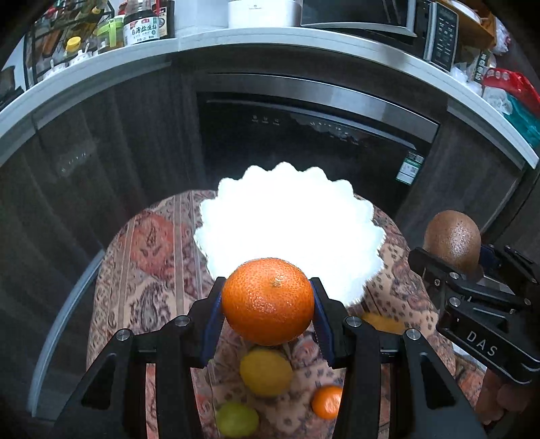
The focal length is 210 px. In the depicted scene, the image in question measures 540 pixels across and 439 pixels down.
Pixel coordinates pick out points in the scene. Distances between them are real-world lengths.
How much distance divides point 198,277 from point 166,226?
133 millimetres

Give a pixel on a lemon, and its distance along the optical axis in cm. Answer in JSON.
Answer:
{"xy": [266, 371], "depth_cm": 18.4}

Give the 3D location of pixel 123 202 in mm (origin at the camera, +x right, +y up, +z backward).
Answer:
(-348, 65, -414)

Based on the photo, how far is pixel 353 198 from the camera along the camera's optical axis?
35.3cm

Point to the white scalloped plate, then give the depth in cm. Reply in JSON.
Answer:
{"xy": [287, 216], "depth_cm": 38.5}

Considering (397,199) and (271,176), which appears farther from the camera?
(397,199)

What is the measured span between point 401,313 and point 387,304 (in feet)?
0.107

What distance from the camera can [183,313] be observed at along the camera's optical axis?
0.265 m

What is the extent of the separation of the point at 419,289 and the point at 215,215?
38.6cm

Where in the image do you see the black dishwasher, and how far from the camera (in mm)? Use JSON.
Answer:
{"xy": [304, 135], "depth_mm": 454}

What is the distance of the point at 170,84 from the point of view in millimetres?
399

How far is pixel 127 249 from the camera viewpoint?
1.073 ft

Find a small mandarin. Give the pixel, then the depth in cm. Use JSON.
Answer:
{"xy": [326, 402], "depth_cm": 16.9}

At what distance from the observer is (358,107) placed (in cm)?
35.1

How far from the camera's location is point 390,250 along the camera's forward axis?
13.80 inches

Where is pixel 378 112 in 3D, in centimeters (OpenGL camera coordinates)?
(23.3, 24.4, -34.0)

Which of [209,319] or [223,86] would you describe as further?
[223,86]

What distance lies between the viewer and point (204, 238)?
284 millimetres

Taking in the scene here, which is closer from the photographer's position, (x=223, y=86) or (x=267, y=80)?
(x=267, y=80)

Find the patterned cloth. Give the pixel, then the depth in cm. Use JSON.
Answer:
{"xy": [135, 287], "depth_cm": 28.1}

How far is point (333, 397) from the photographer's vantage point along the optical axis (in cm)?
17.1

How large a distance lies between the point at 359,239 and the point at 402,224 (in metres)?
0.311
